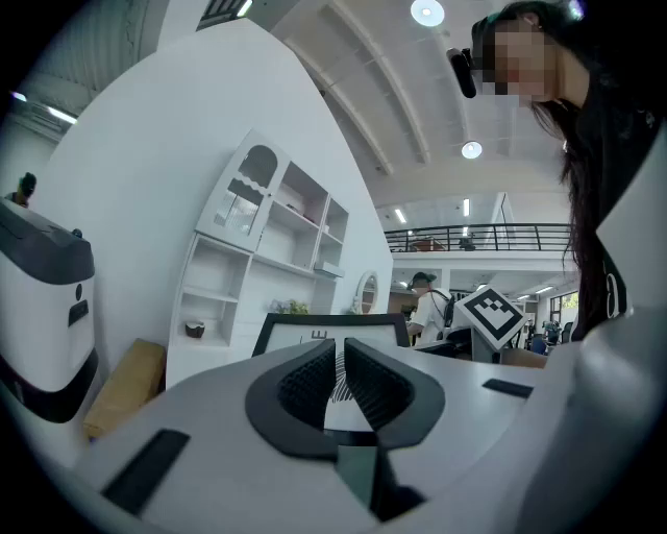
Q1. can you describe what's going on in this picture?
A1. it's a wide fisheye view from a gripper camera inside a bright, high-ceilinged room, with the dark jaws above a pale surface. there's a white shelving unit and a round-cornered white machine on the left, and a long-haired person in dark clothes leaning in on the right. farther back there's another person and an upper level with a railing.

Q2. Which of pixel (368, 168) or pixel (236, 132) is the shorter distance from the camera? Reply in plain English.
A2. Between pixel (236, 132) and pixel (368, 168), the nearer to the camera turns out to be pixel (236, 132).

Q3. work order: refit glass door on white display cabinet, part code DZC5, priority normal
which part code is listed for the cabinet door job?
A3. the part code listed is DZC5.

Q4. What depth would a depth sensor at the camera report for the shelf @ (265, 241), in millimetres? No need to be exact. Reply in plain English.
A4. The shelf @ (265, 241) is at a depth of 1055 mm.

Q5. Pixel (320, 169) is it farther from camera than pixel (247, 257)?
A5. yes

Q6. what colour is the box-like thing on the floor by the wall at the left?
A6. brown or tan

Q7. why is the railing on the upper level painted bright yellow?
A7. the railing on the upper level isn't yellow, it's dark.

